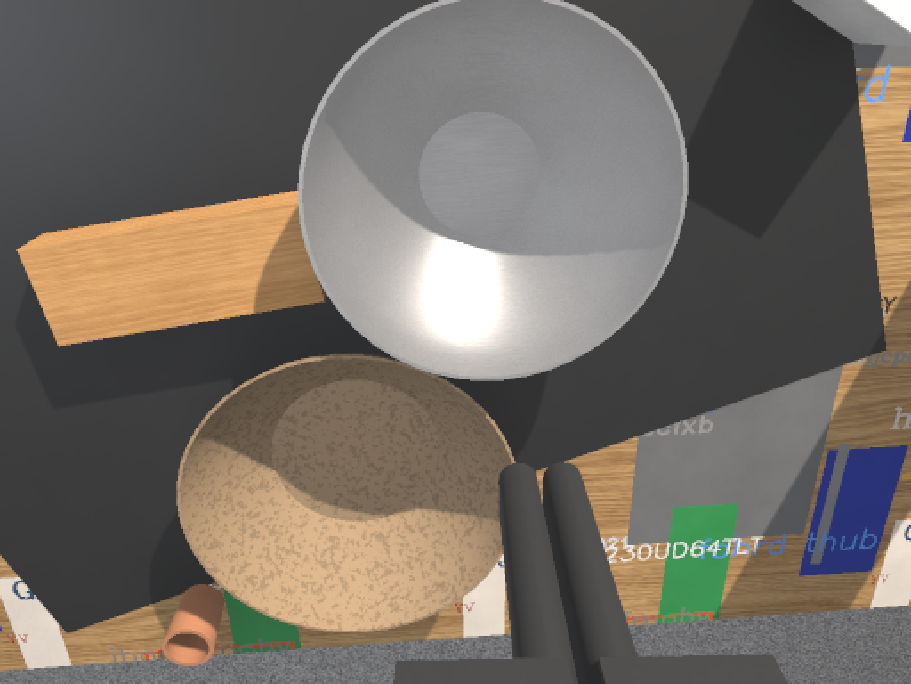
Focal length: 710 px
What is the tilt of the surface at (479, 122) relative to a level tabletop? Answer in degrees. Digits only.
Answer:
1
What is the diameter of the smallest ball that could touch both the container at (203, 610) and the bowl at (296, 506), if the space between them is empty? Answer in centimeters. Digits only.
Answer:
5.0
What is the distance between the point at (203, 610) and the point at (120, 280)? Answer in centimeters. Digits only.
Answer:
22.1
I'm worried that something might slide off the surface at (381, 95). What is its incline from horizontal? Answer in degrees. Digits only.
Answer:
51
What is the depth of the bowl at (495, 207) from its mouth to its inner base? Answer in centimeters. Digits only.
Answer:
6.6
